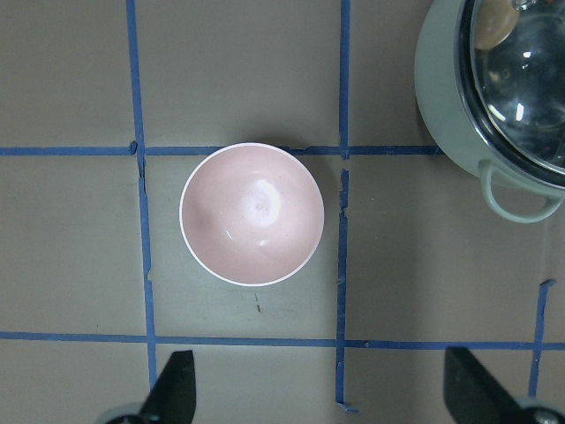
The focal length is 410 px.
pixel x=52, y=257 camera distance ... 508mm
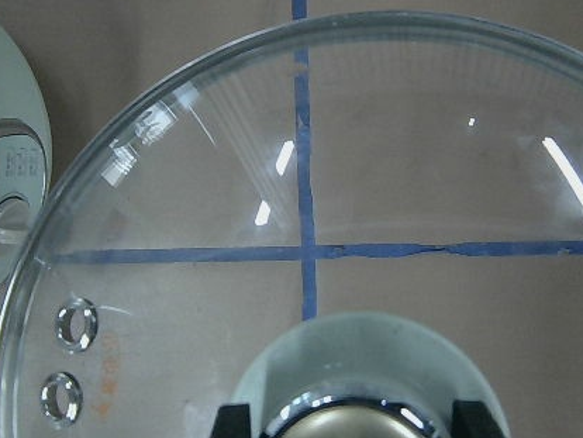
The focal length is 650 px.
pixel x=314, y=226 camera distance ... 459mm
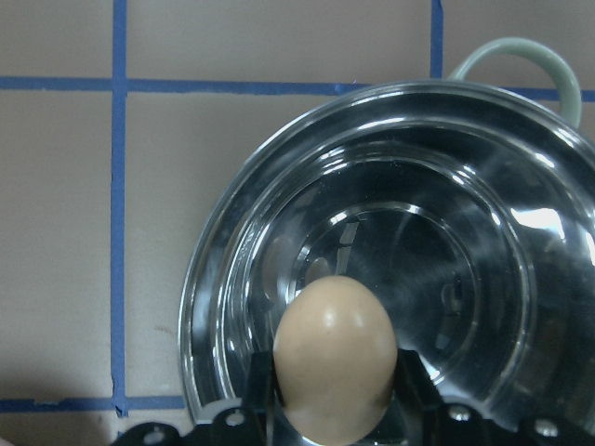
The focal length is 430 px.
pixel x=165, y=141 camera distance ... 323mm
